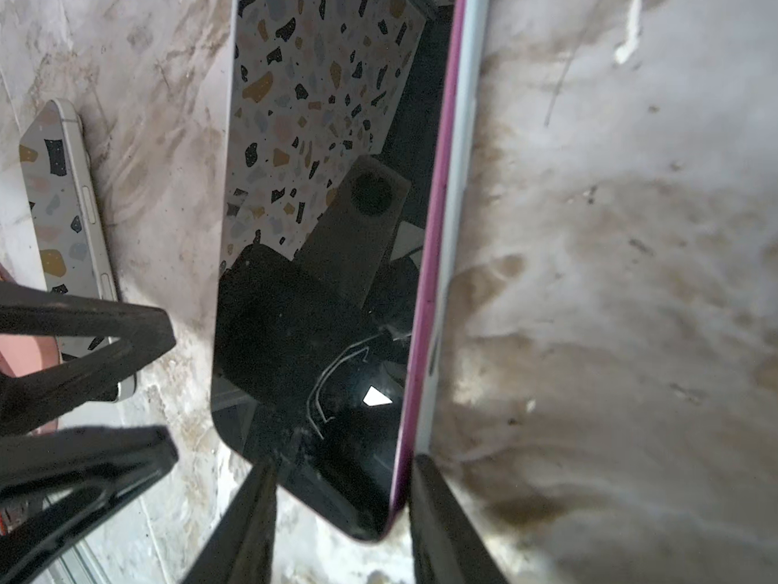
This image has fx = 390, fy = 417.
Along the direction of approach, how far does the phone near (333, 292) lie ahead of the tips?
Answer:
~33 millimetres
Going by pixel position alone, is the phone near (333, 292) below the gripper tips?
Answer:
no
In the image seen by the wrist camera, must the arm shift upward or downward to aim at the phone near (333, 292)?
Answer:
up
